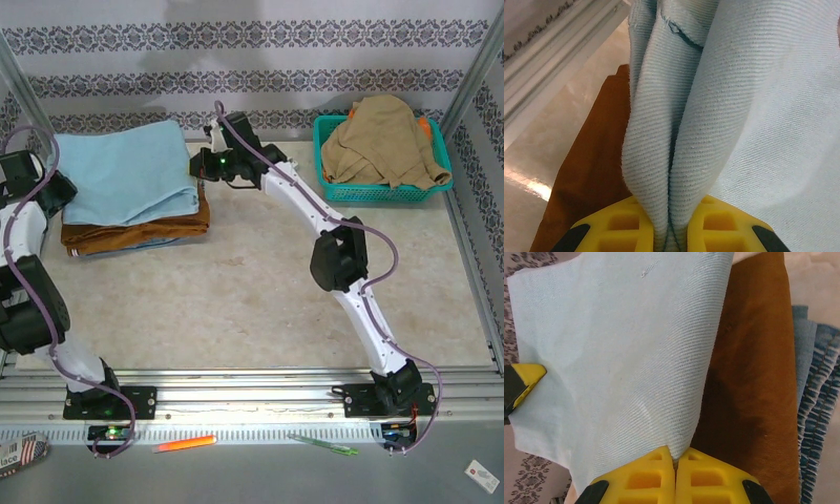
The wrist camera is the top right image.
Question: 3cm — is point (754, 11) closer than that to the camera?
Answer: nope

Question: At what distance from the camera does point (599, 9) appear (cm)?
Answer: 29.4cm

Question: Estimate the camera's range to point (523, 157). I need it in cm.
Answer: 20.8cm

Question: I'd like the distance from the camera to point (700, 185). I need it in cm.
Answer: 6.6cm

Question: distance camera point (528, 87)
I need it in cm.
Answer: 22.7cm

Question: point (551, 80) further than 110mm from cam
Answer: yep

